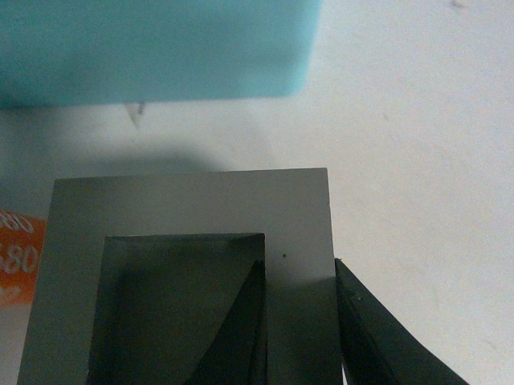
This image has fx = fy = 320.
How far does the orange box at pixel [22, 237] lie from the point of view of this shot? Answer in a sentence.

The distance from the camera to the orange box at pixel [22, 237] is 14.4 cm.

